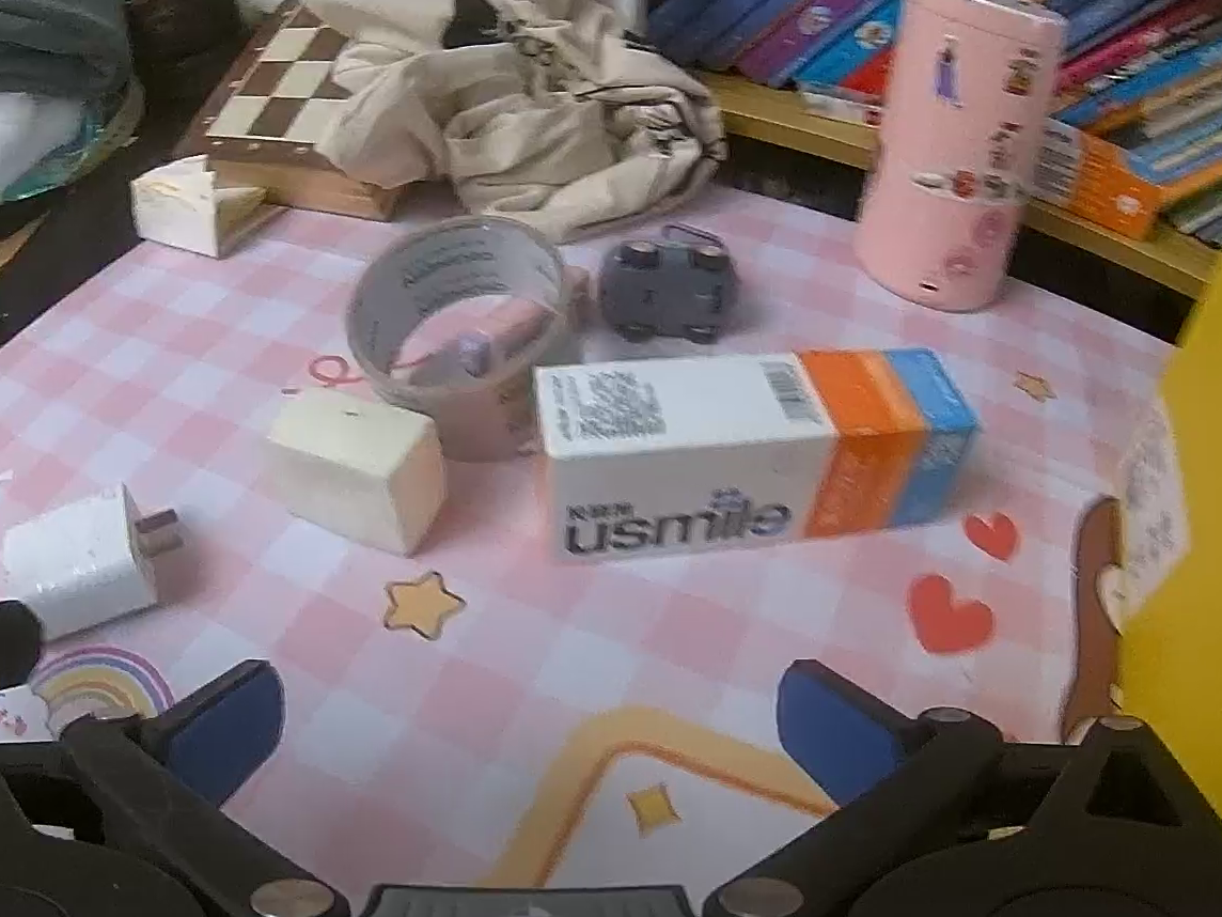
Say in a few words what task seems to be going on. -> Picking up or sorting tabletop objects
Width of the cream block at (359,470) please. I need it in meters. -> 0.064 m
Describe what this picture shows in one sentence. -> A gripper with two blue-padded fingers faces a pink checkered tabletop holding a usmile box, a roll of tape, a cream block, a white charger plug, a small dark object and a pink cylinder, with a chessboard, crumpled beige cloth and a row of books behind them.
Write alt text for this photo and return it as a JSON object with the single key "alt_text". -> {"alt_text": "Open gripper over a pink checkered tabletop scattered with small household items, with books in the background"}
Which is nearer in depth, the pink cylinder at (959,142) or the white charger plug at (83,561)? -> the white charger plug
